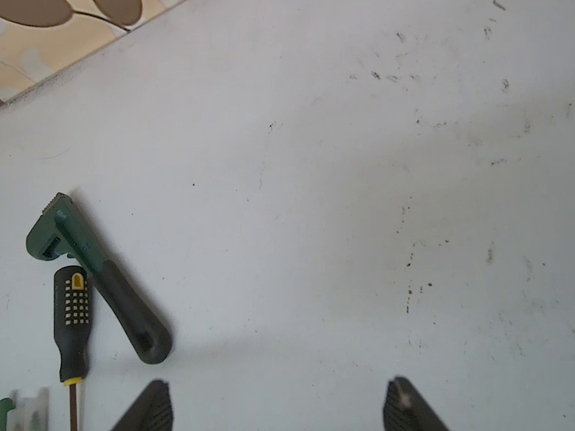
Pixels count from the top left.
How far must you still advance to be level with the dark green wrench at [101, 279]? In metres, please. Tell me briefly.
Roughly 0.198 m.
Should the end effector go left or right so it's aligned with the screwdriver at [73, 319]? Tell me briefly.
Left!
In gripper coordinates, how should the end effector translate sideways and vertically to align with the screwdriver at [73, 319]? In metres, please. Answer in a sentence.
You'd move 0.171 m to the left and 0.150 m down.
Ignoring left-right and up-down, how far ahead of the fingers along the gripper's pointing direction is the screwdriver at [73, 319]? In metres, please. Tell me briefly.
Roughly 0.176 m ahead of the tips.
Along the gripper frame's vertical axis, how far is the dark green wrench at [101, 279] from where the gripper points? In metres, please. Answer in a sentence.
Move the gripper 0.128 m down.
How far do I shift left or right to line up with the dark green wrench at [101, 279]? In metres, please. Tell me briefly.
0.152 m to the left, approximately.
